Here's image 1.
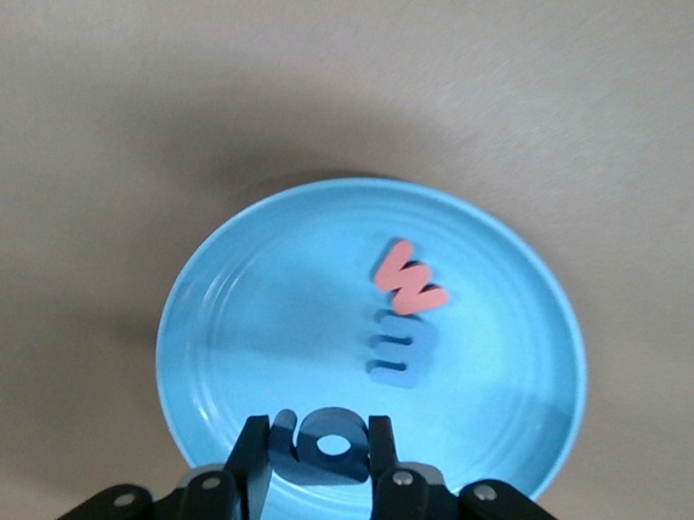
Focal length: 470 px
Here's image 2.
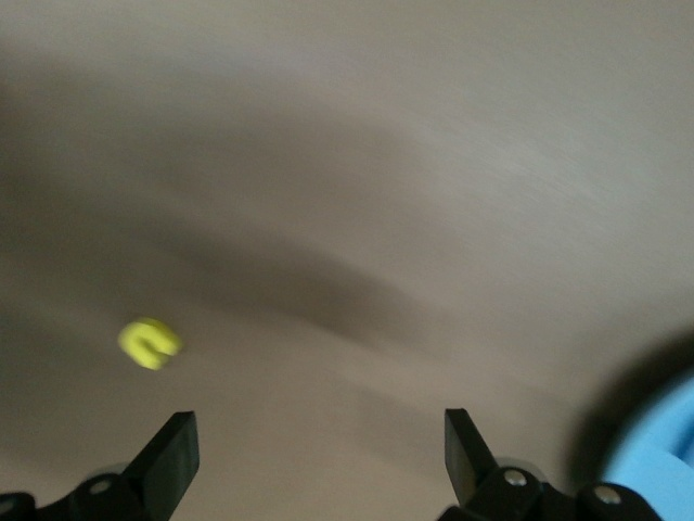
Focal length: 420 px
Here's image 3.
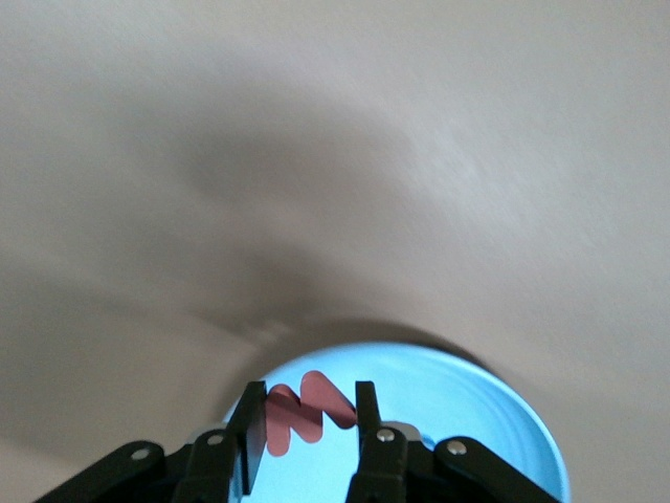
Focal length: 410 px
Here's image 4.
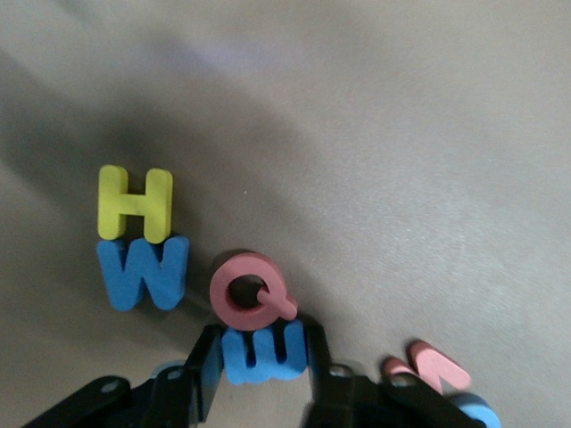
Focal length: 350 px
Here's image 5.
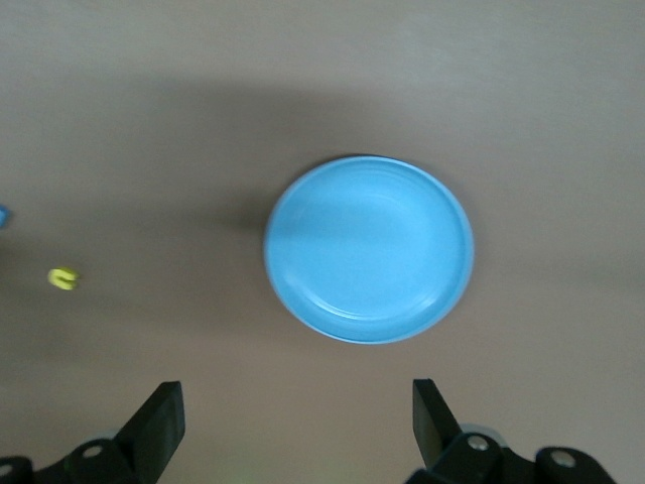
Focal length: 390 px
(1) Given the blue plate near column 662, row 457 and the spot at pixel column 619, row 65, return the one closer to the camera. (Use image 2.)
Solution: the spot at pixel column 619, row 65
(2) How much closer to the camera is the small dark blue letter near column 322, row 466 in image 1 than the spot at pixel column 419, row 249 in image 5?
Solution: 24.6 cm
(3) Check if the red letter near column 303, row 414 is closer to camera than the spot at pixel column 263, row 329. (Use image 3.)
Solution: yes
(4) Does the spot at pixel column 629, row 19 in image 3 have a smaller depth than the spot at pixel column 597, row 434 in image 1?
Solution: yes
